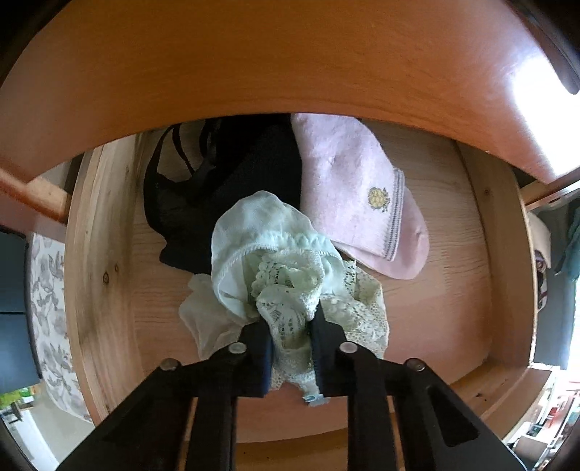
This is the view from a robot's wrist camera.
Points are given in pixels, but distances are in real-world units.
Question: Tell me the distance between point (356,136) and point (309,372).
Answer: 128 millimetres

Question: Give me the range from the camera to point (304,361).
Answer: 93 millimetres

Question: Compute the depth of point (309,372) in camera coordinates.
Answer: 94 millimetres

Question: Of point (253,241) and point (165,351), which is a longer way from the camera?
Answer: Point (165,351)

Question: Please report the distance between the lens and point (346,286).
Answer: 120 millimetres

